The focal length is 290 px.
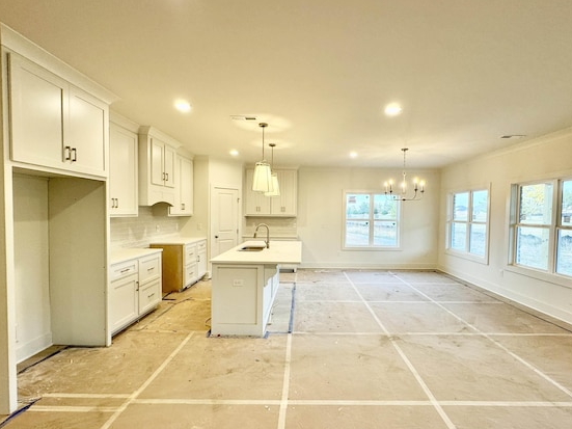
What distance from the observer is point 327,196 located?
7211 mm

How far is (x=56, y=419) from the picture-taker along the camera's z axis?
204cm

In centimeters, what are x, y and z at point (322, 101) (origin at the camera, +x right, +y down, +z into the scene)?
(38, -113, 297)

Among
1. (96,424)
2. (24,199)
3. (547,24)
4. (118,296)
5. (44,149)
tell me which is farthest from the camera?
(118,296)

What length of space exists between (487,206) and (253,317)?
4685 millimetres

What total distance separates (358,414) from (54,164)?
2971 mm

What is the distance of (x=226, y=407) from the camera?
210cm

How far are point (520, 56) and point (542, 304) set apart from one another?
12.1 feet

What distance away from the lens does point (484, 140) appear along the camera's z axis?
4.31 meters

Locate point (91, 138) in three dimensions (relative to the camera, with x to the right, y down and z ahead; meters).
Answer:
(-1.80, -0.70, 2.89)

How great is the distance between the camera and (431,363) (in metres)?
2.64

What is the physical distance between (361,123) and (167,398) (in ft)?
11.2

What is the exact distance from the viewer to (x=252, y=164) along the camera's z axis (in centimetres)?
697

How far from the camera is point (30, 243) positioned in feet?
9.52

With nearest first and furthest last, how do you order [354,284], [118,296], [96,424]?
[96,424] < [118,296] < [354,284]

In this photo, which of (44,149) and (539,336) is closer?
(44,149)

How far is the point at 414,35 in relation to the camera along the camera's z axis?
6.01ft

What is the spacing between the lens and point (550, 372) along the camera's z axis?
2.43 m

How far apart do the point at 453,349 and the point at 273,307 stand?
2.34m

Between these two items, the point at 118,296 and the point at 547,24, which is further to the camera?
the point at 118,296

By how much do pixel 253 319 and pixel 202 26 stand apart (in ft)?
8.92

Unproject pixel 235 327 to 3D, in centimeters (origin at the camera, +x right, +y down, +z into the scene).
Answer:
(-56, 127, 330)
